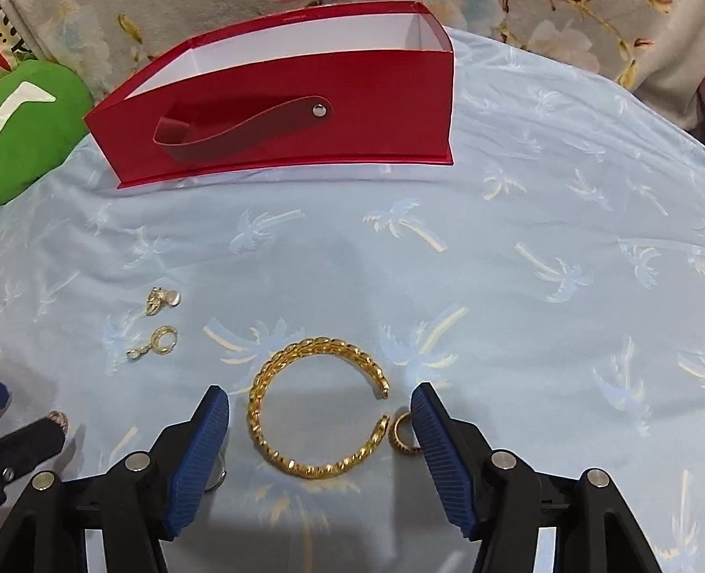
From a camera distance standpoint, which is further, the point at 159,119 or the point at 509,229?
the point at 159,119

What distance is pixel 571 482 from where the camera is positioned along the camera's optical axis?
68 millimetres

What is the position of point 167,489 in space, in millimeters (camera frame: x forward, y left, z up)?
(62, 42, -46)

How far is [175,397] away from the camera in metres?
0.137

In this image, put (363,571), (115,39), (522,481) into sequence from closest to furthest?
1. (522,481)
2. (363,571)
3. (115,39)

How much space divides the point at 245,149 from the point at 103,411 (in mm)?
201

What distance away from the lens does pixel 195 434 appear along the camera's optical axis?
0.272 feet

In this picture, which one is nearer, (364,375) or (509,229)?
(364,375)

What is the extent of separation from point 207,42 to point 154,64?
0.097 m

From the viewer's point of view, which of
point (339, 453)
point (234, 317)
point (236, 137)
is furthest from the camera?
point (236, 137)

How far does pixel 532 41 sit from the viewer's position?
15.01 inches

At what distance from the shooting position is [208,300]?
6.93 inches

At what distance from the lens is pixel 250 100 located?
224mm

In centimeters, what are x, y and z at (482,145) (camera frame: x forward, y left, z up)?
(27.5, -11.6, 12.4)

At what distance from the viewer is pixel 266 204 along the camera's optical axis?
0.232 metres

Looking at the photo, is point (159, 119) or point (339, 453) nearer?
point (339, 453)

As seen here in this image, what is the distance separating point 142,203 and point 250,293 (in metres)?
0.168

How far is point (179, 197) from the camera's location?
0.833 ft

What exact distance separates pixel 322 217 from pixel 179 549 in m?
0.195

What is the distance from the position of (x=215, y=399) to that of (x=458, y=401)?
3.65 inches

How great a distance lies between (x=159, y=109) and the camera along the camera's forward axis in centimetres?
22.7

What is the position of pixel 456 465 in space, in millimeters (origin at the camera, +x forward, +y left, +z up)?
(75, -27, -43)

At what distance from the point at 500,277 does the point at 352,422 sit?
0.108m
